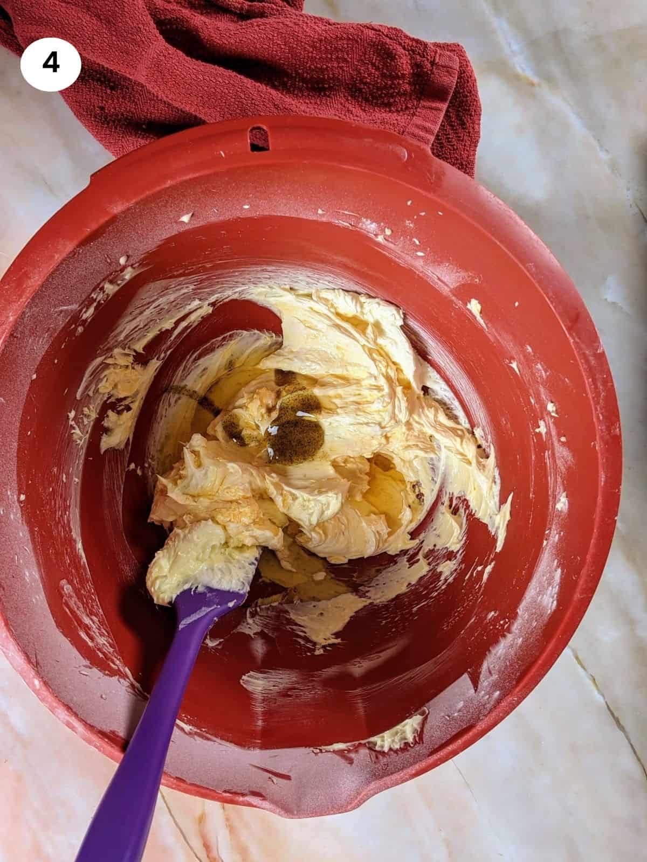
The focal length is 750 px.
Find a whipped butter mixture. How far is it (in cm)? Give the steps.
Location: (309, 459)
Opposite edges: (102, 448), (491, 452)
Apparent span = √((491 − 102)² + (452 − 448)²) = 389 px
Actual span ≈ 17.7 cm
Distance = focal length × actual span / apparent span = 750 × 17.7 / 389 = 34.1 cm
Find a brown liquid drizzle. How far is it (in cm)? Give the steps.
Location: (295, 429)
Opposite edges: (287, 464), (304, 389)
Apparent span = √((304 − 287)² + (464 − 389)²) = 77 px
Actual span ≈ 3.6 cm
Distance = focal length × actual span / apparent span = 750 × 3.6 / 77 = 35.1 cm
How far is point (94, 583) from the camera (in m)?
0.305
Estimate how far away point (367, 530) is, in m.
0.346
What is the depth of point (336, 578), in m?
0.360
